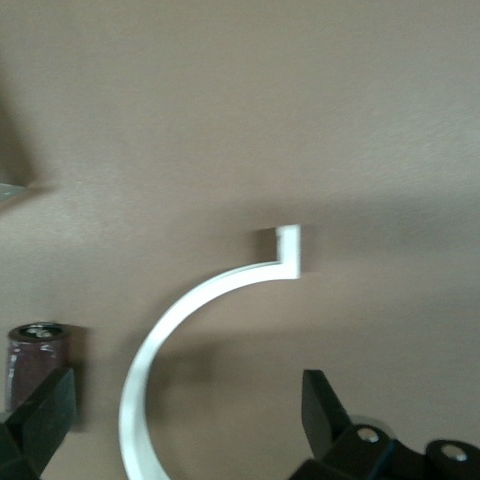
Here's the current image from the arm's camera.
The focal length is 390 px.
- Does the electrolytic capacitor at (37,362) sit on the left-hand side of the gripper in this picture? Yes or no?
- Yes
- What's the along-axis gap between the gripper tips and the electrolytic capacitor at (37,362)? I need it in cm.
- About 2.7 cm
